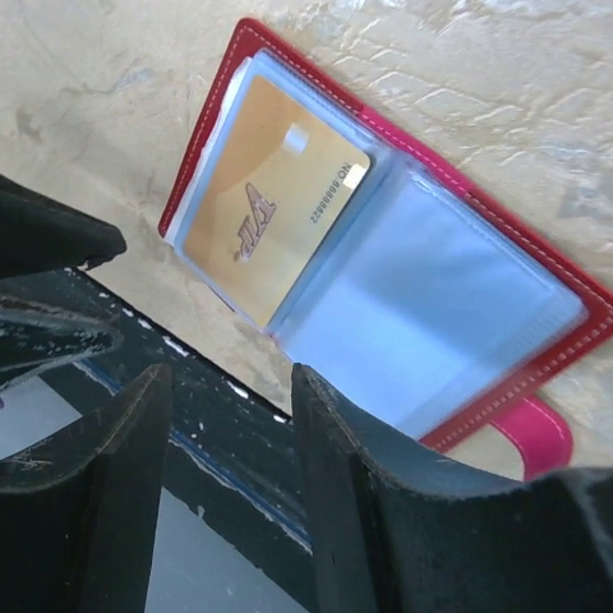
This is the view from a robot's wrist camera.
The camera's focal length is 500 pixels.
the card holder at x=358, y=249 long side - 158 mm
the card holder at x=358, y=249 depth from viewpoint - 175 mm
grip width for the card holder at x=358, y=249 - 95 mm
